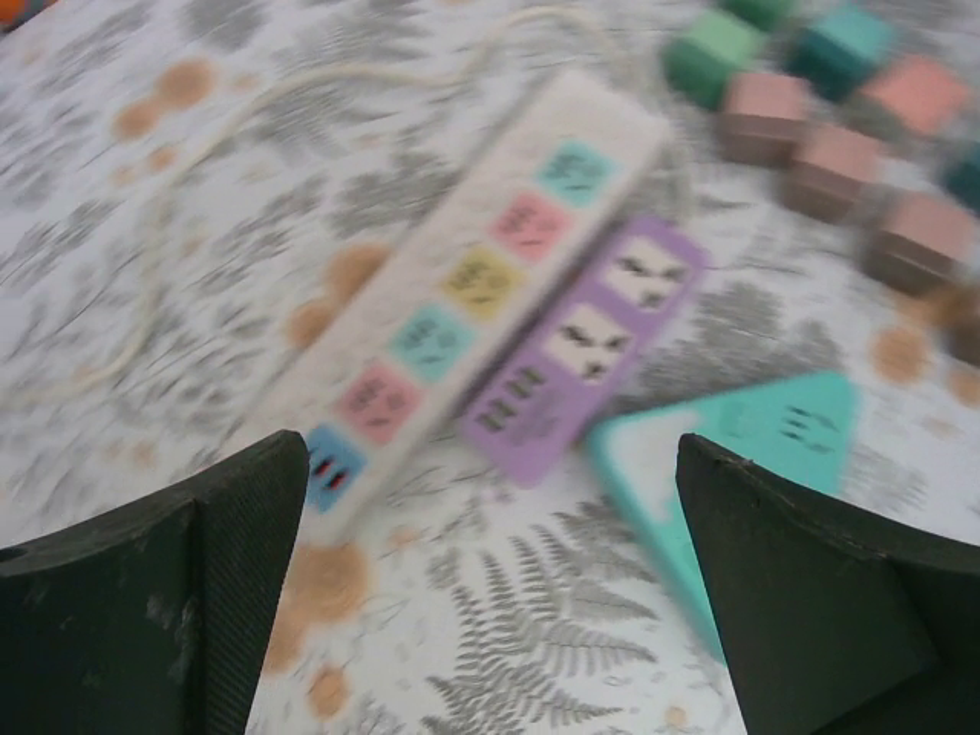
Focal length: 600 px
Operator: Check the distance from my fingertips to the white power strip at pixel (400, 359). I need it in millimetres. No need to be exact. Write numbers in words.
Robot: one hundred seventy-three millimetres
